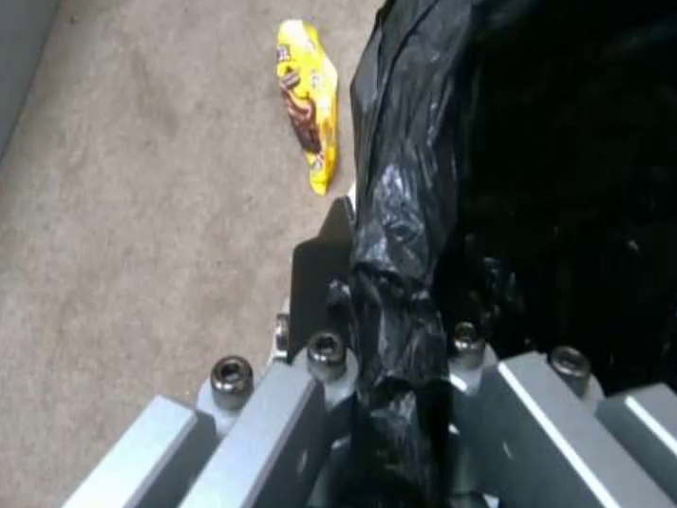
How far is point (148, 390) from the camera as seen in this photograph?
42.8 cm

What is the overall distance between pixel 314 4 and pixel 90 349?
0.444 m

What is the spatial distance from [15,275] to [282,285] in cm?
30.4

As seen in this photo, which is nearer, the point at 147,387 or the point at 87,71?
the point at 147,387

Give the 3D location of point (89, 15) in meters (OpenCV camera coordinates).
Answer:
(-0.383, -0.276, 0.671)

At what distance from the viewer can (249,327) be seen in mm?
438

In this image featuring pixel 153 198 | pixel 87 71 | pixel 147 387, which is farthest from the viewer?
pixel 87 71

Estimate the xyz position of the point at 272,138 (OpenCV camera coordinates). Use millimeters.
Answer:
(-80, -104, 542)

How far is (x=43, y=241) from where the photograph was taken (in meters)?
0.502

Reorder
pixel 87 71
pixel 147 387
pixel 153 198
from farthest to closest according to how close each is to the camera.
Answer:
pixel 87 71, pixel 153 198, pixel 147 387

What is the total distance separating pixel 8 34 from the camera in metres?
0.568

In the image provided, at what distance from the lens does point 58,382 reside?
0.434 metres

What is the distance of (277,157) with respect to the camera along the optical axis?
529 millimetres

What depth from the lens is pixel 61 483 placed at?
39.4 cm

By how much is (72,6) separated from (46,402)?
49.5 centimetres

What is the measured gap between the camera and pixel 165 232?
496 mm

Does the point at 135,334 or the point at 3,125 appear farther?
the point at 3,125

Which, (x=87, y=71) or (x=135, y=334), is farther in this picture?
(x=87, y=71)

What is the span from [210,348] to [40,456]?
171mm

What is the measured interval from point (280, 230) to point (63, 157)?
1.003ft

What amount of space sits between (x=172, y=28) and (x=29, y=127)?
0.721 feet

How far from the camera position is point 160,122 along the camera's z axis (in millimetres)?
568

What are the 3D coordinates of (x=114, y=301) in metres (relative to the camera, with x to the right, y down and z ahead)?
(-0.235, 0.037, 0.466)
